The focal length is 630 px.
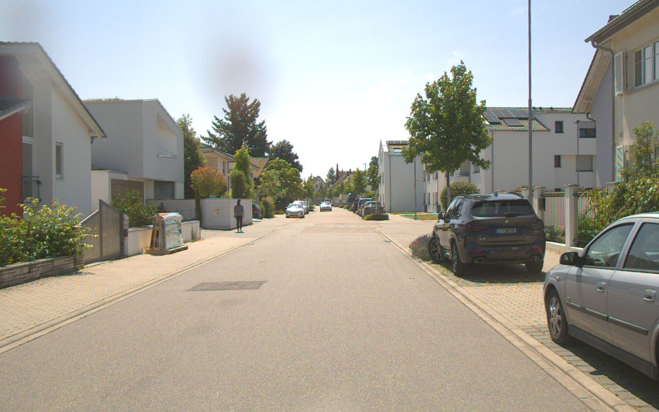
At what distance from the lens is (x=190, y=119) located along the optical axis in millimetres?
45929

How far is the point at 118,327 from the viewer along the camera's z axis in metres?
8.34

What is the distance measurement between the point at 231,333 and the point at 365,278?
19.7 ft

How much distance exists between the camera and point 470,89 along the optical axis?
59.0 feet

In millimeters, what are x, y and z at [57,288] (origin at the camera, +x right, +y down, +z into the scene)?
(-5114, 1478, 11975)

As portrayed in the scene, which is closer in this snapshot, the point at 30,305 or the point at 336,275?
the point at 30,305

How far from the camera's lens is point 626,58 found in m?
19.9

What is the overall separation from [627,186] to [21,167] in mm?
18587

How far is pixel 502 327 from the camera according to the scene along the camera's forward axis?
794cm

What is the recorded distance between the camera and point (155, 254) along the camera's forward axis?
19716mm

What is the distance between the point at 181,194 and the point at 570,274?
38.7 meters

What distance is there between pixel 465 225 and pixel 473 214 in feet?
1.09

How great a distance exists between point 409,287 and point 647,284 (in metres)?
7.11

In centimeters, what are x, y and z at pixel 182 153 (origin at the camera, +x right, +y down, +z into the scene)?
(-1003, -339, 4310)

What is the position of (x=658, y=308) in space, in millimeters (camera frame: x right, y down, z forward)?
(2462, 732, 4619)

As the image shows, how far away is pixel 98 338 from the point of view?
7.64 m

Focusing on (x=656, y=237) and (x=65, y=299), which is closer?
(x=656, y=237)

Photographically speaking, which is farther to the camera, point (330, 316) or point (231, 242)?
point (231, 242)

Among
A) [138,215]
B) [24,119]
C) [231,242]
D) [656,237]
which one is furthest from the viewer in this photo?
[231,242]

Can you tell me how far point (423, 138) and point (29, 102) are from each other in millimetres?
14131

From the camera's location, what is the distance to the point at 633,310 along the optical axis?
16.2 ft

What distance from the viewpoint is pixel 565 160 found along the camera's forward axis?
182 ft

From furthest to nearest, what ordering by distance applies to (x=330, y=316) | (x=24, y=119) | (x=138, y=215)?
(x=24, y=119) → (x=138, y=215) → (x=330, y=316)
